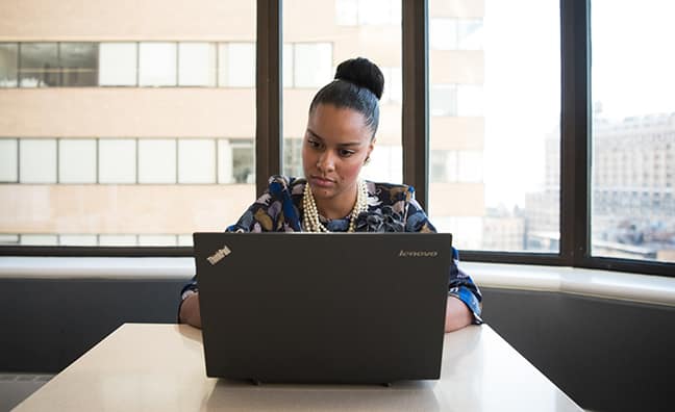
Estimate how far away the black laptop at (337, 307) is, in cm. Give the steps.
Edges: (199, 304), (446, 304)
Real span ≈ 35.5 cm
Span in pixels = 446 - 199 = 247 px
Focal length ≈ 610 px
Distance = focal length × real span / span in pixels = 610 × 35.5 / 247 = 87.7 cm
